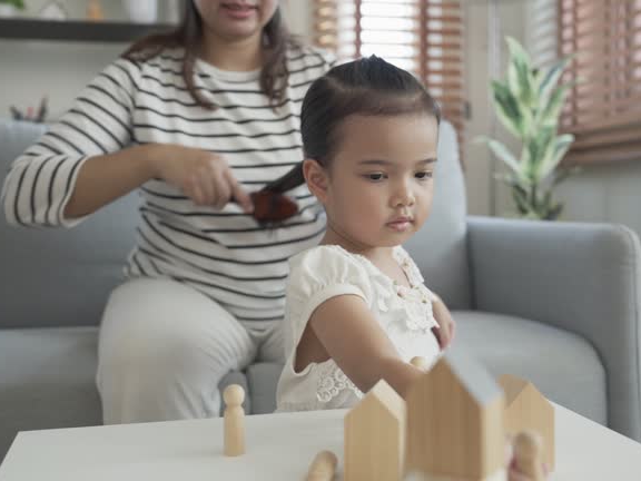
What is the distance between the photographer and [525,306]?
169 cm

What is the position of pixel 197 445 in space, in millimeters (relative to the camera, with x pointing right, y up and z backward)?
(-105, -176, -622)

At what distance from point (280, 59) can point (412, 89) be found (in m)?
0.64

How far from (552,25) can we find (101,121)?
2063mm

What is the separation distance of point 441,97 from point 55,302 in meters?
1.80

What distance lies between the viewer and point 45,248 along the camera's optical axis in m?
1.70

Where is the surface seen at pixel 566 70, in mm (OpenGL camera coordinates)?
(911, 627, -2677)

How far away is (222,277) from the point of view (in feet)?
4.17

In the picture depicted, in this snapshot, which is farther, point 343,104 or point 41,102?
point 41,102

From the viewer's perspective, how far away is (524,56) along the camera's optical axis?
7.88ft

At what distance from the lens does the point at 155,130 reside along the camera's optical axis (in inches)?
51.8

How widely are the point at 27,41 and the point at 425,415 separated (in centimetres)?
270

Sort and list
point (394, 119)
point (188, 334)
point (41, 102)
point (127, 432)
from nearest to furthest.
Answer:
point (127, 432), point (394, 119), point (188, 334), point (41, 102)

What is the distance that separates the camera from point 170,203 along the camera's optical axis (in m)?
1.31

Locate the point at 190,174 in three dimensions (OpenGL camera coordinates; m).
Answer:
(-0.19, 0.10, -1.06)

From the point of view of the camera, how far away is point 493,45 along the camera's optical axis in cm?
287

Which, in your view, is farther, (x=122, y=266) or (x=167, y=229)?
(x=122, y=266)

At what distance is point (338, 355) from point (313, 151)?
0.91 feet

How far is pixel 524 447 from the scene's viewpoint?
0.41 m

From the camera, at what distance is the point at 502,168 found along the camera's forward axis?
2.96 meters

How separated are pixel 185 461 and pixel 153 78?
927 millimetres

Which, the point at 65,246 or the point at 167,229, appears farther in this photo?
the point at 65,246

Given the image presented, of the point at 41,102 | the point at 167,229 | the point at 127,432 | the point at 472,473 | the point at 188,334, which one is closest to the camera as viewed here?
the point at 472,473
